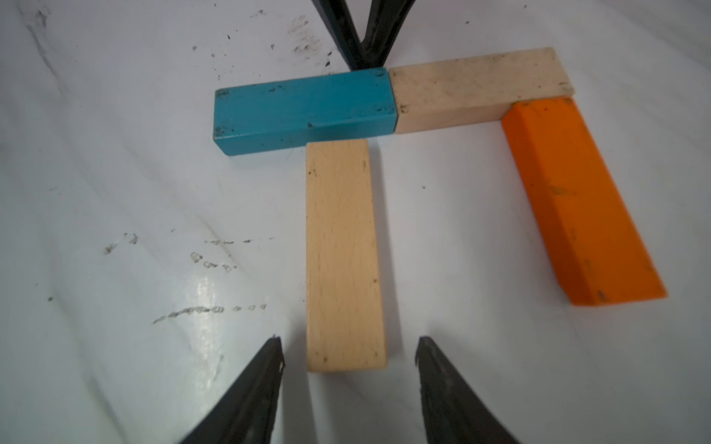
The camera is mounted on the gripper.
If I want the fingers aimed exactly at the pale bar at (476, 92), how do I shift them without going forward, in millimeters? Move the gripper 63 mm to the right and 83 mm up.
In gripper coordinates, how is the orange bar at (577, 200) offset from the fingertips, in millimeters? Approximately 98 mm to the right, 45 mm up and 35 mm forward.
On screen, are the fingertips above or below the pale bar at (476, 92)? The fingertips appear below the pale bar at (476, 92) in the picture.
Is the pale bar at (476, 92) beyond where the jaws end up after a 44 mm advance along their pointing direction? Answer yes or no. yes
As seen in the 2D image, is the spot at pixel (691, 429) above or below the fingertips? In the 2D image, the spot at pixel (691, 429) is below the fingertips.
